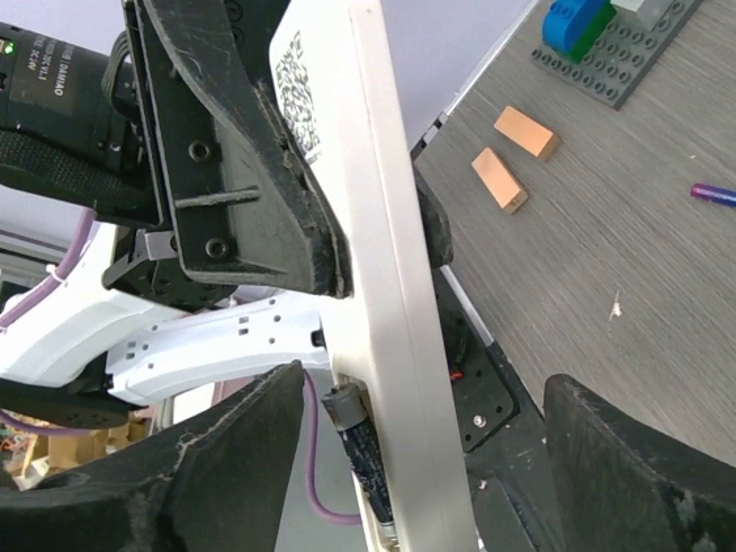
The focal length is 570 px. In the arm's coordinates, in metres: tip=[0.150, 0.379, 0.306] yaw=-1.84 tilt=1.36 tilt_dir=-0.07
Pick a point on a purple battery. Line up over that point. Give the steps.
Purple battery: pixel (723, 197)
Going straight down, the gripper lands at: (421, 380)
Error right in the picture ≈ 0.022 m
Error up in the picture ≈ 0.187 m
Picture right, in the arm's axes = (cos(yaw), sin(yaw)) = (cos(-1.84), sin(-1.84)) = (-0.266, -0.964)
Picture up, in the arm's axes = (-sin(yaw), cos(yaw)) = (0.964, -0.266)
Move = error right × picture right + error up × picture up = 0.022 × (-0.266, -0.964) + 0.187 × (0.964, -0.266) = (0.174, -0.071) m
Goal = tip + move = (0.150, 0.379) + (0.174, -0.071) = (0.324, 0.308) m
Distance to move = √(0.174² + (-0.071)²) = 0.188 m
Lined up already (within 0.02 m)? 0.188 ≥ 0.02, so no
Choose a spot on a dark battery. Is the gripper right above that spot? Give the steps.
Dark battery: pixel (362, 453)
Going straight down, the gripper lands at: (421, 380)
Error right in the picture ≈ -0.009 m
Error up in the picture ≈ -0.019 m
Picture right, in the arm's axes = (cos(yaw), sin(yaw)) = (cos(-1.84), sin(-1.84)) = (-0.266, -0.964)
Picture up, in the arm's axes = (-sin(yaw), cos(yaw)) = (0.964, -0.266)
Move = error right × picture right + error up × picture up = -0.009 × (-0.266, -0.964) + (-0.019) × (0.964, -0.266) = (-0.016, 0.014) m
Goal = tip + move = (0.150, 0.379) + (-0.016, 0.014) = (0.134, 0.393) m
Distance to move = √((-0.016)² + 0.014²) = 0.021 m
Lined up (within 0.02 m)? 0.021 ≥ 0.02, so no
